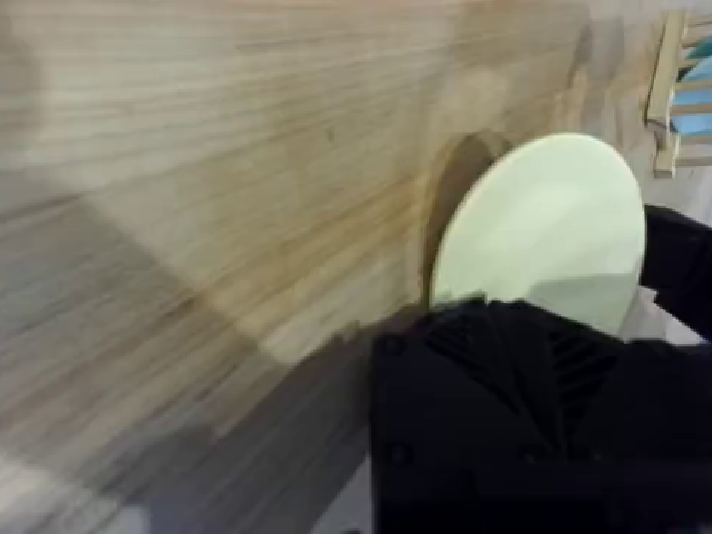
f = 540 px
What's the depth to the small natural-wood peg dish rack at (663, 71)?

Approximately 45.6 centimetres.

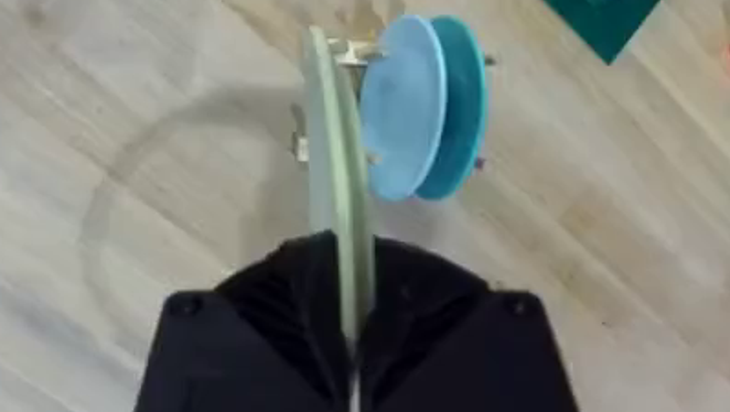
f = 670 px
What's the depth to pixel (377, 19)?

Approximately 46.8 centimetres.

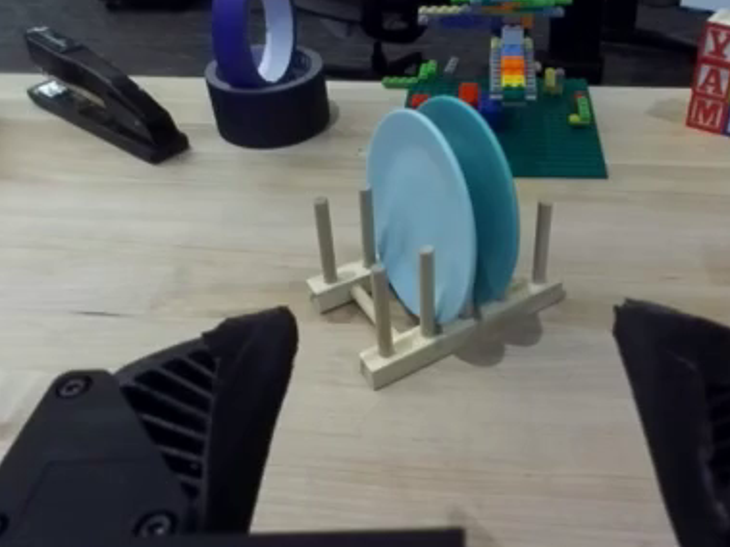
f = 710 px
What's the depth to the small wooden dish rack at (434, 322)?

Approximately 36.9 centimetres.

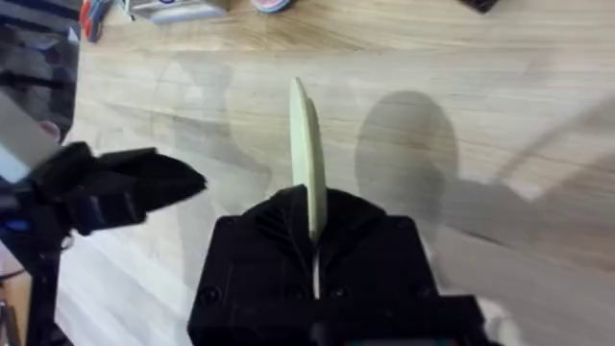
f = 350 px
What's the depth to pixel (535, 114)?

Approximately 23.9 centimetres.

